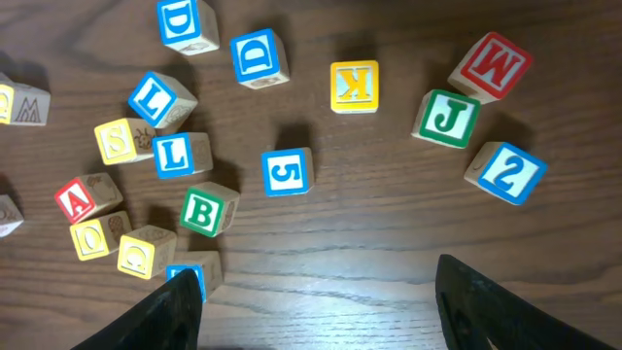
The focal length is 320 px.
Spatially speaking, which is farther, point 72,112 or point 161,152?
point 72,112

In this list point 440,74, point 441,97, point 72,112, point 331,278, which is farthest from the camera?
point 72,112

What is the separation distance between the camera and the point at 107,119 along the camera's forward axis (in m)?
0.268

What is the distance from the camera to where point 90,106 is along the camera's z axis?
0.270 meters

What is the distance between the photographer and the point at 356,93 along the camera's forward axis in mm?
200

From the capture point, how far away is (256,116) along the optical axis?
9.63 inches

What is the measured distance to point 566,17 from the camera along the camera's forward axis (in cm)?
20.1

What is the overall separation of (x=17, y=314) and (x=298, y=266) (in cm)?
29.3

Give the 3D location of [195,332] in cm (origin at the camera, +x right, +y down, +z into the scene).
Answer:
(-3.3, 4.6, 9.2)

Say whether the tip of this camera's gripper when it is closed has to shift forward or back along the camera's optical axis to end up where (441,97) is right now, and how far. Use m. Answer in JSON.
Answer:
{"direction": "forward", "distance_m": 0.096}

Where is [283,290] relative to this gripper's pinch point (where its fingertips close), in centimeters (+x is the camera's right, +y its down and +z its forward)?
(-2.0, 6.0, 16.1)

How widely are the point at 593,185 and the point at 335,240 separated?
0.178 m

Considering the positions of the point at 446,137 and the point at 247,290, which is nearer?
the point at 446,137

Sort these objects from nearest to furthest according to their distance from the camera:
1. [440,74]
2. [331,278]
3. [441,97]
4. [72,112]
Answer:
[441,97]
[440,74]
[331,278]
[72,112]

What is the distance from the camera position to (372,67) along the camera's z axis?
19.6cm

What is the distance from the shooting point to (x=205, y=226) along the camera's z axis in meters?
0.229

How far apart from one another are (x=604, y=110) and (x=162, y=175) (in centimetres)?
30.3

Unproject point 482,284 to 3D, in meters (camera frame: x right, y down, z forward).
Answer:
(0.040, 0.026, 0.072)

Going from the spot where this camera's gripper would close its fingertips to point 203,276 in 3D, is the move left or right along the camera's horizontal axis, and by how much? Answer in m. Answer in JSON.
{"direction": "left", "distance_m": 0.078}

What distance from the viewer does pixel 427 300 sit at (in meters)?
0.236

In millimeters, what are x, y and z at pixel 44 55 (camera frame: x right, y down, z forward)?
(-230, -103, 273)

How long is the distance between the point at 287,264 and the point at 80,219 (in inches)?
6.66

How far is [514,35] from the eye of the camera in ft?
0.679

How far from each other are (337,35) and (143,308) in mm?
212

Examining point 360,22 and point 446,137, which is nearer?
point 446,137

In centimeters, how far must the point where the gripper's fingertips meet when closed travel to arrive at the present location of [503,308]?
5.2

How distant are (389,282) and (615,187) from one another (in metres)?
0.163
